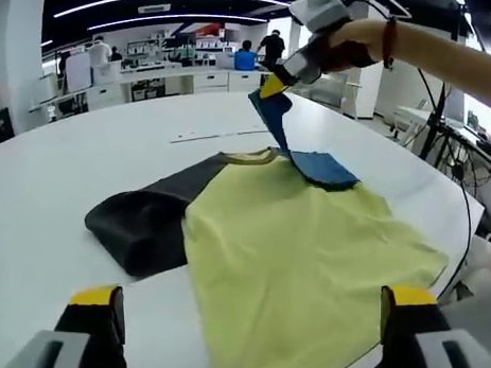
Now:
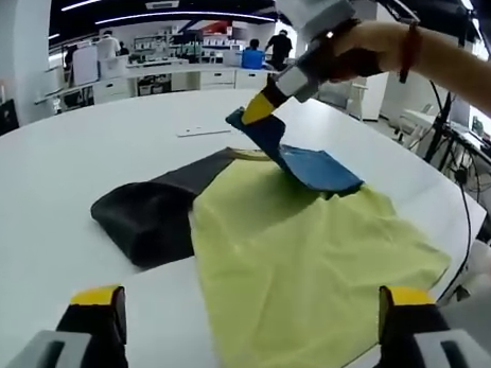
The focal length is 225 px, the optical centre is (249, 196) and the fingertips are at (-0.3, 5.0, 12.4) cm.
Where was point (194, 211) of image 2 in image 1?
[187, 219]
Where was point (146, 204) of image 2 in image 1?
[139, 213]
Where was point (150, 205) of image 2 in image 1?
[142, 214]
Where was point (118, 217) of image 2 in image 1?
[111, 228]
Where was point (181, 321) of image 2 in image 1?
[177, 330]
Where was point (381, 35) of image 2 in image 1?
[368, 29]
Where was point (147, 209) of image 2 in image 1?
[140, 219]
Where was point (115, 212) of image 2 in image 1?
[108, 222]
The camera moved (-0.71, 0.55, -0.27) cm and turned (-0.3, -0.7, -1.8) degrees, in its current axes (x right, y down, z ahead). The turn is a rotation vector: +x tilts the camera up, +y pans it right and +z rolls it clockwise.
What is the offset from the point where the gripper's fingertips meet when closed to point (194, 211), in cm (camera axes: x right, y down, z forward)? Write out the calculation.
Match in image 1: (187, 219)
Lens distortion: small
With the camera's turn undone = (187, 219) rotated by (0.3, 0.7, 1.8) degrees = (189, 216)
Shift in x = 189 - 194 = -5 px, too small to triangulate
Depth ≈ 30.4 cm
Right of the camera ≈ -7.6 cm
Down from the camera ≈ 2.2 cm
Offset = (right, down, depth) - fingertips = (-7.6, 2.2, 30.4) - (-0.3, 5.0, 12.4) = (-7.3, -2.8, 18.0) cm
Between the fingers? no
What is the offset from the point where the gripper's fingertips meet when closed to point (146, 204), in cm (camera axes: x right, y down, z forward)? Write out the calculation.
Match in image 1: (139, 213)
Lens distortion: too large to triangulate
Depth ≈ 29.3 cm
Right of the camera ≈ -14.5 cm
Down from the camera ≈ 1.1 cm
Offset = (right, down, depth) - fingertips = (-14.5, 1.1, 29.3) - (-0.3, 5.0, 12.4) = (-14.2, -3.9, 16.9) cm
Between the fingers? no
